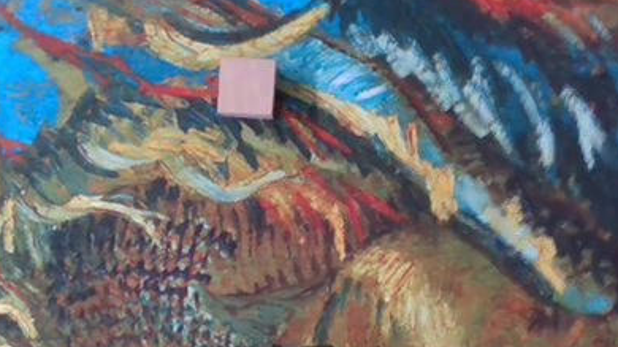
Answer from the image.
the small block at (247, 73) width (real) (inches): 1
